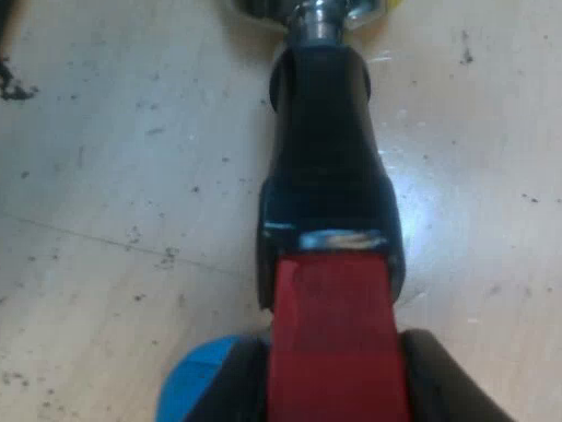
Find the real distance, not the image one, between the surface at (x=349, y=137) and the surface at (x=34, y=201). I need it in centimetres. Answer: 13.5 centimetres
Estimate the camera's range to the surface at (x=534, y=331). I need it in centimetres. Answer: 22.5 centimetres
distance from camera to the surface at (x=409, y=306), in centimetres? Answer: 22.7 centimetres
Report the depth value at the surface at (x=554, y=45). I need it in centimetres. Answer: 23.4 centimetres
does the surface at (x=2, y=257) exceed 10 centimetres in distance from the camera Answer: yep
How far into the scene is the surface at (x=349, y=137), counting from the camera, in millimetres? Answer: 143 millimetres
